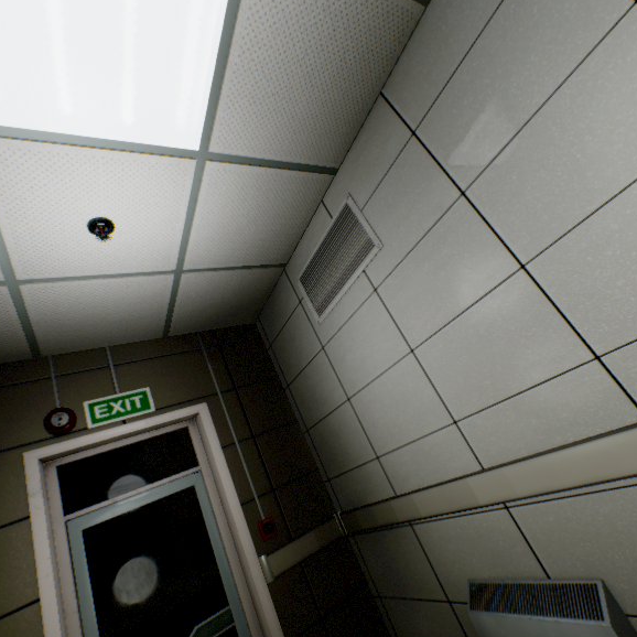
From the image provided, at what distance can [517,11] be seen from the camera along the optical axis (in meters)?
1.57

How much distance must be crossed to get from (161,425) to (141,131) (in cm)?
230

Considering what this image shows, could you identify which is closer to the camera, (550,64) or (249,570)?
(550,64)

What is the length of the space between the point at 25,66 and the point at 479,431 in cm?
263

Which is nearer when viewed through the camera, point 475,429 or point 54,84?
point 54,84

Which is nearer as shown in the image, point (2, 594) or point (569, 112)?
point (569, 112)

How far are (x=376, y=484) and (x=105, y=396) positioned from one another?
2337mm

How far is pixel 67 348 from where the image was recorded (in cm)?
288

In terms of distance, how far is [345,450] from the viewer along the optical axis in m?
2.97

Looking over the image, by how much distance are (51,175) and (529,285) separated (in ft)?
7.70

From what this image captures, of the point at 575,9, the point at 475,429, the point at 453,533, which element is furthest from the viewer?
the point at 453,533

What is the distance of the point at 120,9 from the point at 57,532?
121 inches

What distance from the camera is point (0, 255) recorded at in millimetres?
1945

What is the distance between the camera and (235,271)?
3.01 m

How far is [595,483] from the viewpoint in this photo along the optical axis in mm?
1509

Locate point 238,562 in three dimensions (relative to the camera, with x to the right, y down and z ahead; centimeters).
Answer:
(-65, 196, 274)

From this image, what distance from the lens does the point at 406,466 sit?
2.43m

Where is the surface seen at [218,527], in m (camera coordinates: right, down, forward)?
(-0.83, 1.73, 2.83)

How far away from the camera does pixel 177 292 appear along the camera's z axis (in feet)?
9.54

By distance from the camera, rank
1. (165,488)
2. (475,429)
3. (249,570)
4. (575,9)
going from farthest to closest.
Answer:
(165,488), (249,570), (475,429), (575,9)

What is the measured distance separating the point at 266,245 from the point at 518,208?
72.1 inches

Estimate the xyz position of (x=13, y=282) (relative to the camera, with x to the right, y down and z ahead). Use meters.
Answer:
(-1.89, -0.22, 2.13)

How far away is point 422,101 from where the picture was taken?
1.97 meters
